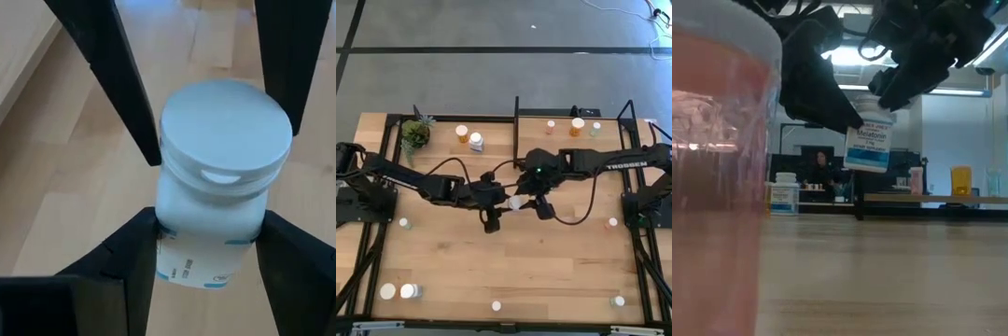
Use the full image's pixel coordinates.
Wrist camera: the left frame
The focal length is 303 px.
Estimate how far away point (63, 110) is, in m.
0.298
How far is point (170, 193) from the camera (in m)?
0.092
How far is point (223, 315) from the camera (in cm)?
19.7
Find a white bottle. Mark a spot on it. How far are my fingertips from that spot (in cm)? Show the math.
Where the fingertips would meet: pixel (211, 223), depth ≈ 11.0 cm
White bottle: pixel (220, 187), depth ≈ 8.3 cm
Ahead = object depth - fingertip depth = 8.3 - 11.0 = -2.7 cm
Right of the fingertips ≈ 0.0 cm
Down from the fingertips ≈ -1.5 cm
Straight-line distance = sqrt(ahead^2 + right^2 + down^2) = sqrt((-2.7)^2 + 0.0^2 + (-1.5)^2) = 3.1 cm
